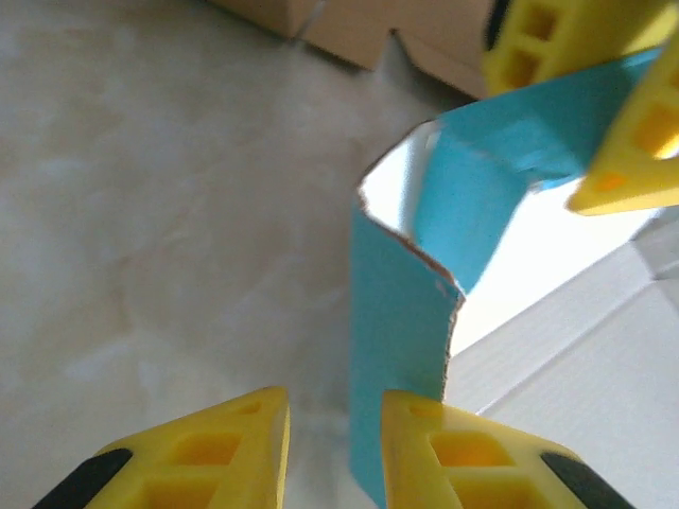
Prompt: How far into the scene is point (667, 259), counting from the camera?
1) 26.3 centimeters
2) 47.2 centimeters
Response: 1

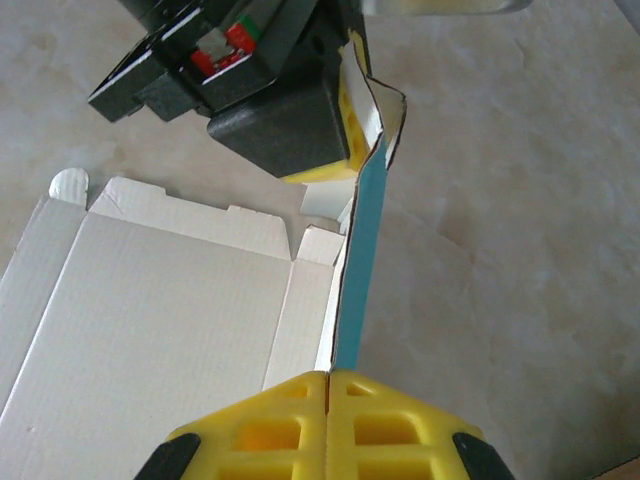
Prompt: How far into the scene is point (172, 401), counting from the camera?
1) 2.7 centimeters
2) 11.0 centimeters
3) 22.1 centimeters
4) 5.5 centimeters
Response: 3

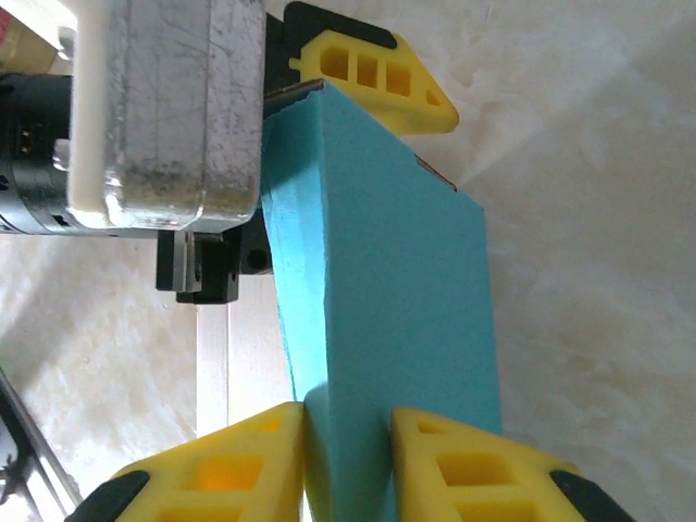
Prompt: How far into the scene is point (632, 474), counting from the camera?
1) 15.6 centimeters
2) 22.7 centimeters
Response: 1

